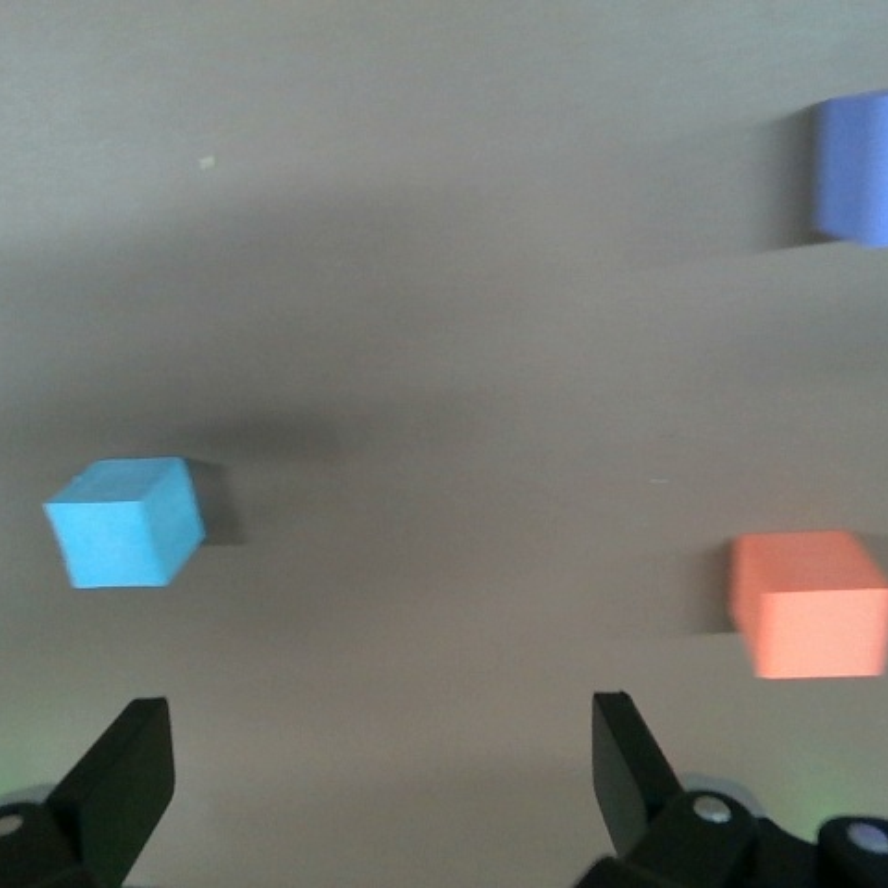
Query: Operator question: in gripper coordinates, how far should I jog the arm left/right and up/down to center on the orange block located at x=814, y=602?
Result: 22.1 cm right; 5.0 cm down
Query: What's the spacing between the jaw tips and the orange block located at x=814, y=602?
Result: approximately 31.2 cm
